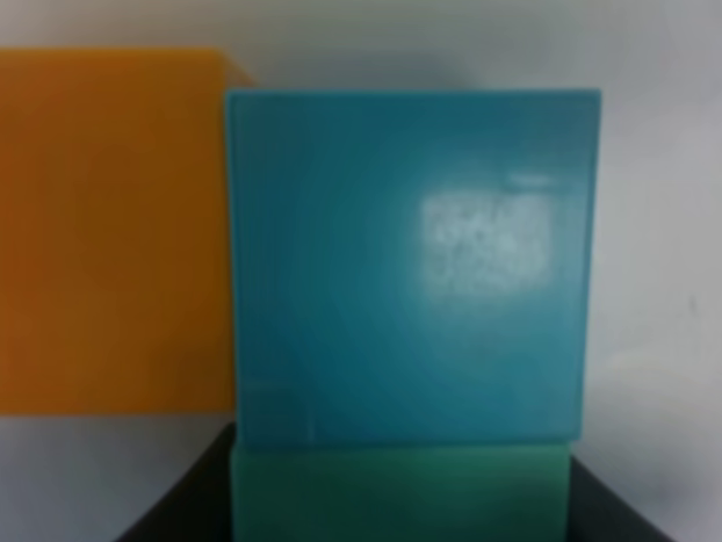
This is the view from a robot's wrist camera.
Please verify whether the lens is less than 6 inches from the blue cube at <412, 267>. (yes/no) yes
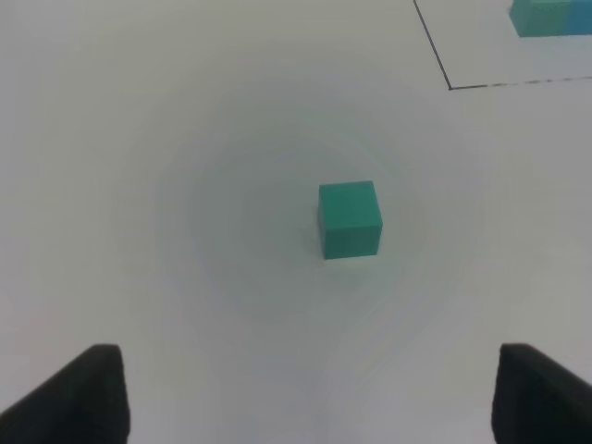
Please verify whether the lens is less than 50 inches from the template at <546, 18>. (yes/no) yes
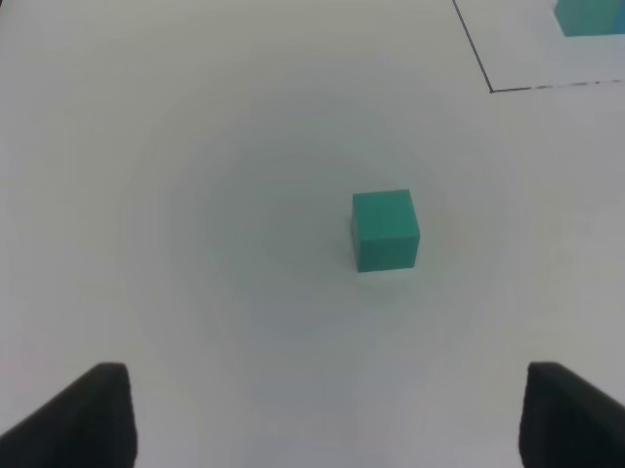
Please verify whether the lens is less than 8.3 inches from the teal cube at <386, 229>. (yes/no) no
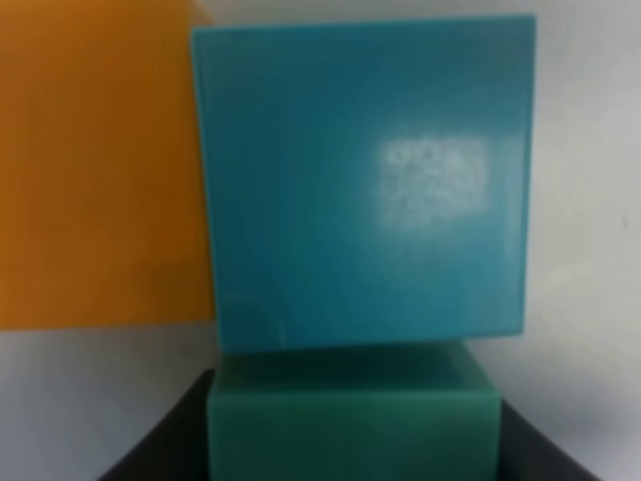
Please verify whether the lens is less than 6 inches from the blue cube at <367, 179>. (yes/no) yes
